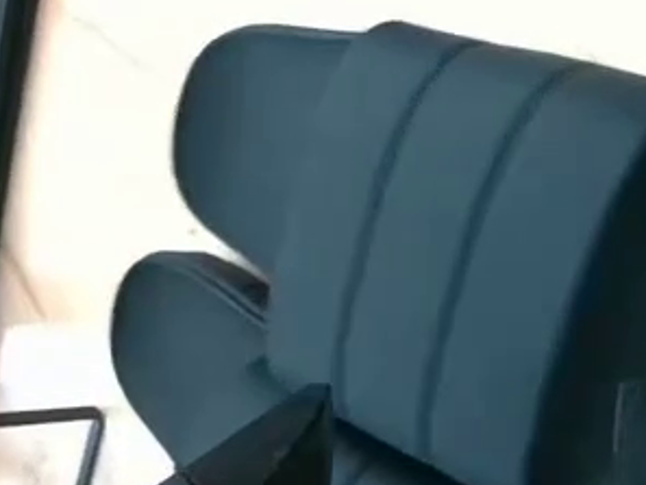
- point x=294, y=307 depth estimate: 15.9 cm
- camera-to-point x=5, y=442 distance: 53.5 cm
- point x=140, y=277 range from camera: 28.5 cm
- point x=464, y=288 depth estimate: 13.3 cm
